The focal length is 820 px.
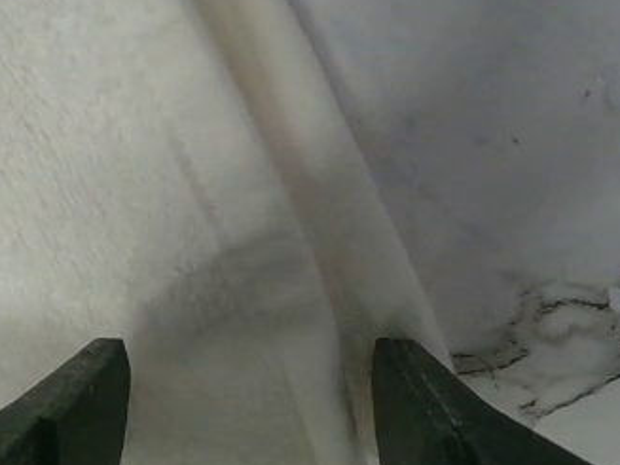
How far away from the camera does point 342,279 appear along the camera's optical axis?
0.150 meters

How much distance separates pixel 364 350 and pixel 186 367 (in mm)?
38

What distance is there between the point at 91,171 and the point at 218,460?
2.65 inches

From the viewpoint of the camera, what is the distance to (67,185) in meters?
0.158

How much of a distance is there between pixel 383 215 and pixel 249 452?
64 mm

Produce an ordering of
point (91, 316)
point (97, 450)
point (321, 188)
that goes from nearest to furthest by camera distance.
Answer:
1. point (97, 450)
2. point (321, 188)
3. point (91, 316)

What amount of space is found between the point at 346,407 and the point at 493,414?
2.36 inches

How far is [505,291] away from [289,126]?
0.153ft

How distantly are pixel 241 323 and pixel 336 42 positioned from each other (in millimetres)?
58

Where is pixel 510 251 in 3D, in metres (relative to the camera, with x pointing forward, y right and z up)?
(0.139, 0.034, -0.003)

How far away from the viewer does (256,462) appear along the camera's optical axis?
6.81 inches

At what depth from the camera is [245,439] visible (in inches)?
6.75

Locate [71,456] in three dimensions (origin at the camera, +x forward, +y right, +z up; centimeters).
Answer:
(10.4, -3.1, -2.9)

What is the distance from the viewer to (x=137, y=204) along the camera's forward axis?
156mm

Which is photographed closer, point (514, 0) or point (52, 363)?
point (514, 0)

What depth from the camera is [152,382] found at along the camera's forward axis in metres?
0.171

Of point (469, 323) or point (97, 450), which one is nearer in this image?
point (97, 450)

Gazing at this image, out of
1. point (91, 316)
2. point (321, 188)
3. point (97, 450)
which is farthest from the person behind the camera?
point (91, 316)

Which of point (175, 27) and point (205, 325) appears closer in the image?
point (175, 27)

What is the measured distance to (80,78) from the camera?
0.147 m

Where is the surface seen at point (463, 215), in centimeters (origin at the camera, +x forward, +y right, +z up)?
(13.9, 2.6, 0.3)

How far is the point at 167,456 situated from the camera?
0.585 ft

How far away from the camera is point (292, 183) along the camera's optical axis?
14.5cm
